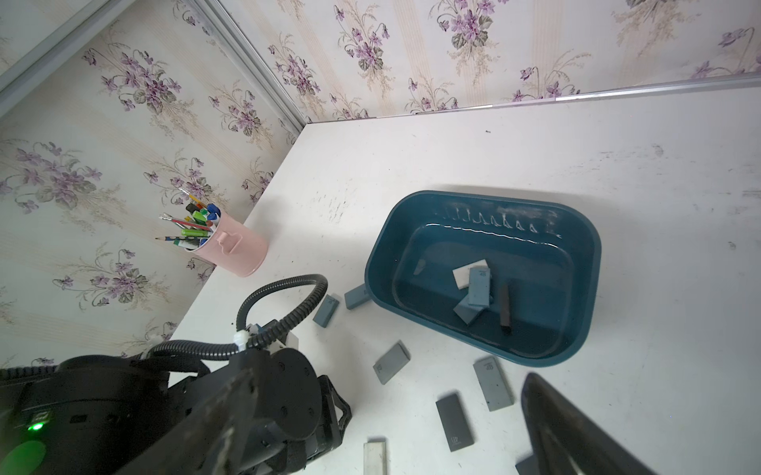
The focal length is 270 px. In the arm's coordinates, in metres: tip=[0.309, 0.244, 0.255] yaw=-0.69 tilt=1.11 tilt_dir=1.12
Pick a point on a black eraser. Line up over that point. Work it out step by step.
Black eraser: pixel (458, 434)
Where the gripper would land: (484, 416)
Error right in the picture ≈ -0.028 m
Error up in the picture ≈ -0.015 m
Picture right, in the arm's axes = (cos(yaw), sin(yaw)) = (cos(-0.69), sin(-0.69)) = (0.771, -0.637)
Picture up, in the arm's axes = (-sin(yaw), cos(yaw)) = (0.637, 0.771)
Move = error right * picture right + error up * picture up = -0.028 * (0.771, -0.637) + (-0.015) * (0.637, 0.771) = (-0.031, 0.006) m
Target = tip + move = (0.309, 0.244) + (-0.031, 0.006) = (0.278, 0.250) m
Distance to move = sqrt((-0.031)^2 + 0.006^2) = 0.032 m
Lined up to begin with (within 0.02 m)? 0.032 >= 0.02, so no
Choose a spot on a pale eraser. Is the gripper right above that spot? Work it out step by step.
Pale eraser: pixel (461, 272)
Where the gripper would land: (484, 416)
Error right in the picture ≈ 0.001 m
Error up in the picture ≈ 0.151 m
Picture right, in the arm's axes = (cos(yaw), sin(yaw)) = (cos(-0.69), sin(-0.69)) = (0.771, -0.637)
Picture up, in the arm's axes = (-sin(yaw), cos(yaw)) = (0.637, 0.771)
Move = error right * picture right + error up * picture up = 0.001 * (0.771, -0.637) + 0.151 * (0.637, 0.771) = (0.097, 0.116) m
Target = tip + move = (0.309, 0.244) + (0.097, 0.116) = (0.406, 0.360) m
Distance to move = sqrt(0.097^2 + 0.116^2) = 0.151 m
Lined up (within 0.02 m)? 0.151 >= 0.02, so no
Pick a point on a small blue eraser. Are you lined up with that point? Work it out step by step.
Small blue eraser: pixel (326, 312)
Where the gripper would land: (484, 416)
Error right in the picture ≈ -0.215 m
Error up in the picture ≈ 0.131 m
Picture right, in the arm's axes = (cos(yaw), sin(yaw)) = (cos(-0.69), sin(-0.69)) = (0.771, -0.637)
Picture up, in the arm's axes = (-sin(yaw), cos(yaw)) = (0.637, 0.771)
Move = error right * picture right + error up * picture up = -0.215 * (0.771, -0.637) + 0.131 * (0.637, 0.771) = (-0.082, 0.238) m
Target = tip + move = (0.309, 0.244) + (-0.082, 0.238) = (0.227, 0.482) m
Distance to move = sqrt((-0.082)^2 + 0.238^2) = 0.252 m
Lined up (within 0.02 m)? 0.252 >= 0.02, so no
